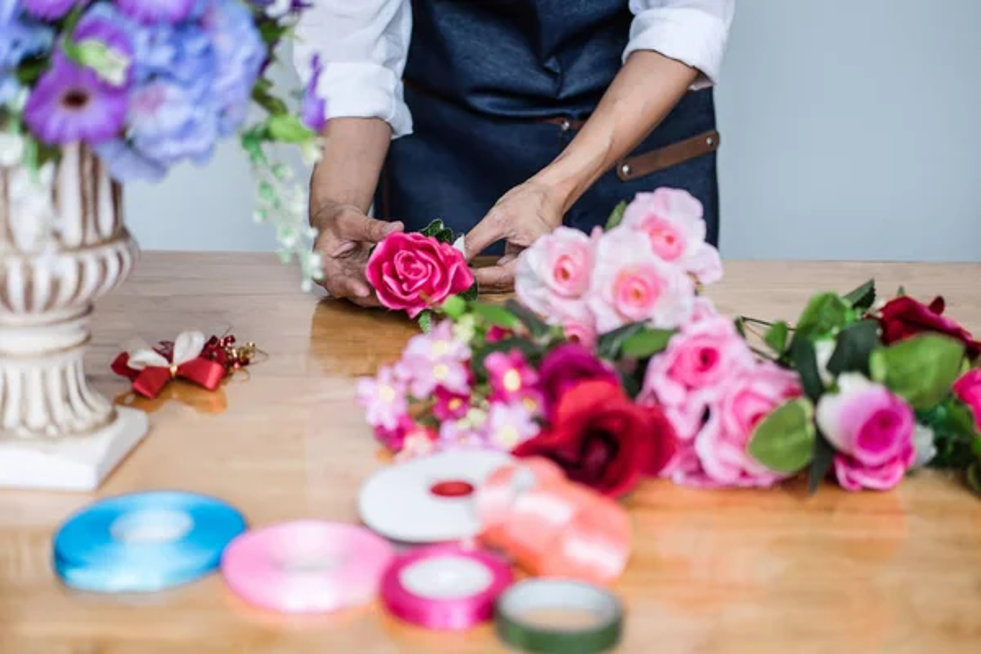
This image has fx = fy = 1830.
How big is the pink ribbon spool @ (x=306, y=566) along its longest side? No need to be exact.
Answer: 10 cm
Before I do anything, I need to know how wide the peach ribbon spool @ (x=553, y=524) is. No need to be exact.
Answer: 6 cm
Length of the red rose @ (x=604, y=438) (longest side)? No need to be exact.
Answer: 9 cm
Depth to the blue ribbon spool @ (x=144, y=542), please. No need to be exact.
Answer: 107 cm
